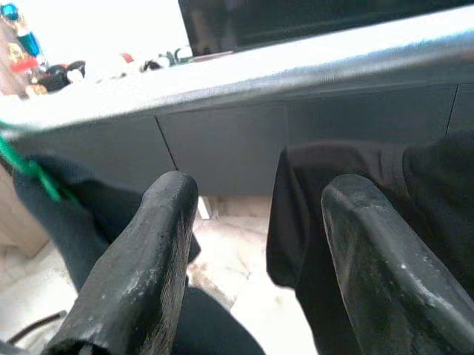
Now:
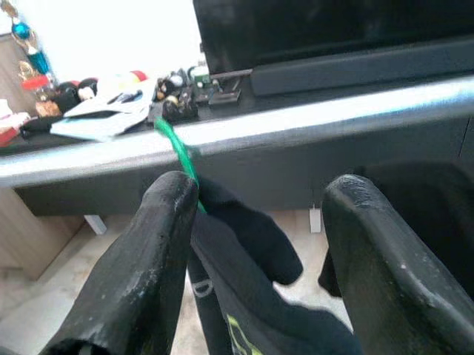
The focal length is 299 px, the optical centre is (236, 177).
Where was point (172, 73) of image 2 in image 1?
[160, 55]
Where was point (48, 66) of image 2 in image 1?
[39, 49]
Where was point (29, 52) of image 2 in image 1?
[19, 33]
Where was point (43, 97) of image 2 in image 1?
[33, 80]
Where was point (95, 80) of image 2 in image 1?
[83, 62]
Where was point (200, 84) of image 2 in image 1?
hidden
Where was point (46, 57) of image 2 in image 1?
[37, 40]
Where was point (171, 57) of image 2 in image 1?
[158, 38]
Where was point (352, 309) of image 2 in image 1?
on the gripper
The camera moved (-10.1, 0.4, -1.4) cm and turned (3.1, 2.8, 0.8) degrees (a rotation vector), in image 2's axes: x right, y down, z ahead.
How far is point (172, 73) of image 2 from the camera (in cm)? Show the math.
Same point in image 1: (160, 55)
Lens distortion: small
With the camera's turn undone = (160, 55) rotated by (-3.1, -2.8, -0.8) degrees = (144, 73)
Parallax in x = 144 − 172 = -28 px
Pixels from centre = 144 − 236 = -92 px
Depth = (focal length × move right − pixels from centre × move ahead) / parallax = (299 × (-10.1) − (-92) × (-1.4)) / (-28) = (-3019.9 − 128.8) / (-28) = -3148.7 / (-28) = 112.5 cm
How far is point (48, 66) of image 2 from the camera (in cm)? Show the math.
Same point in image 1: (39, 49)
Lens distortion: small
With the camera's turn undone = (39, 49) rotated by (-3.1, -2.8, -0.8) degrees = (20, 67)
Parallax in x = 20 − 48 = -28 px
Pixels from centre = 20 − 236 = -216 px
Depth = (focal length × move right − pixels from centre × move ahead) / parallax = (299 × (-10.1) − (-216) × (-1.4)) / (-28) = (-3019.9 − 302.4) / (-28) = -3322.3 / (-28) = 118.7 cm
